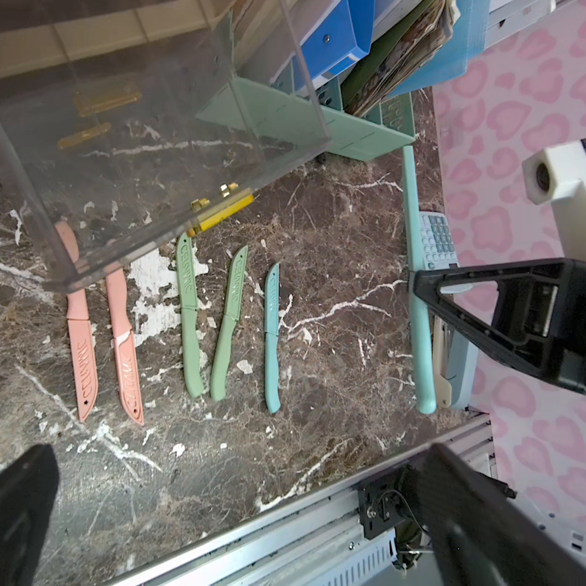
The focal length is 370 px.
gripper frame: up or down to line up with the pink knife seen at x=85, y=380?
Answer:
Down
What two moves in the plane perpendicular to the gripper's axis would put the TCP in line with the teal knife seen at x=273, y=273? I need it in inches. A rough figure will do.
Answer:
Right: 2 inches and down: 6 inches
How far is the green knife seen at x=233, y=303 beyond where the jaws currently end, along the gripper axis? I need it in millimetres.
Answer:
303 millimetres
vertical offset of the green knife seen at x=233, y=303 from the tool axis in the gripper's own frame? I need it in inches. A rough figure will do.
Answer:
Down: 6 inches
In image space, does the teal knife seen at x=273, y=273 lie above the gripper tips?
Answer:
Yes
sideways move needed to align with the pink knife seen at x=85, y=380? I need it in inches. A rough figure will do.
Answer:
Left: 5 inches
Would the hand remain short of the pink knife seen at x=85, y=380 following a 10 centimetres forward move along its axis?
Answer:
Yes
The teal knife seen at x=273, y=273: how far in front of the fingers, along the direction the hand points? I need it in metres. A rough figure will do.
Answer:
0.35 metres
